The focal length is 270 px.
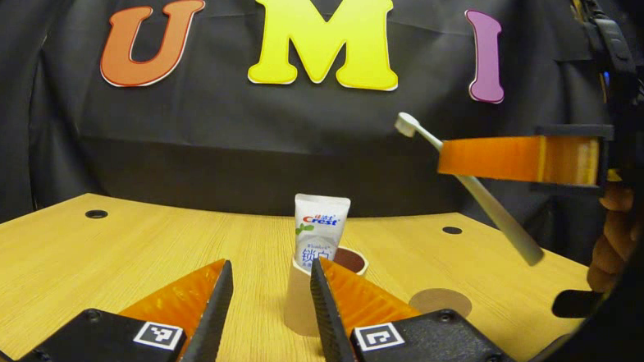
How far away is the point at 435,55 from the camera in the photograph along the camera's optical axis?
1.731 feet

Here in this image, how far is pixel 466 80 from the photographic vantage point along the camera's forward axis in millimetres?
551

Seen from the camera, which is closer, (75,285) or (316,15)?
(75,285)

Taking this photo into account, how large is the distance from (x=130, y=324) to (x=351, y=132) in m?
0.506

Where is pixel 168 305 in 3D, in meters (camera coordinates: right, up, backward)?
(-0.059, -0.060, -0.082)

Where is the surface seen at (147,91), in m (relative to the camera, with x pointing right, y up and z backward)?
(-0.365, 0.212, -0.434)

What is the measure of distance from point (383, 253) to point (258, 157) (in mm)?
305

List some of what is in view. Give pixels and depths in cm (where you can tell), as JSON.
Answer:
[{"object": "counter", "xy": [84, 264], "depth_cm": 21.3}, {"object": "cup", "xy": [304, 301], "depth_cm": 20.7}, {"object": "toothbrush", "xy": [504, 223]}, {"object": "toothpaste", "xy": [319, 235], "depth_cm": 20.3}, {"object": "round coaster", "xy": [440, 301], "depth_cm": 26.9}]

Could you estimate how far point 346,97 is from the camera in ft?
1.656

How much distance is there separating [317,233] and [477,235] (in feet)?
1.463

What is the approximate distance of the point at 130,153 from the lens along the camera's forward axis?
44.8 cm

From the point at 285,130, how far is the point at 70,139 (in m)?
0.552

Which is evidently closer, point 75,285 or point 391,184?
point 75,285

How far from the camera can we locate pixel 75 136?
0.415 m

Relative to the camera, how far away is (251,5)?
1.457 feet

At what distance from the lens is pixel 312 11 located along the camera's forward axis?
46.0 cm

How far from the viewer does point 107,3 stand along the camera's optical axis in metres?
0.362

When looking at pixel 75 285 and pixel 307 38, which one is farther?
pixel 307 38
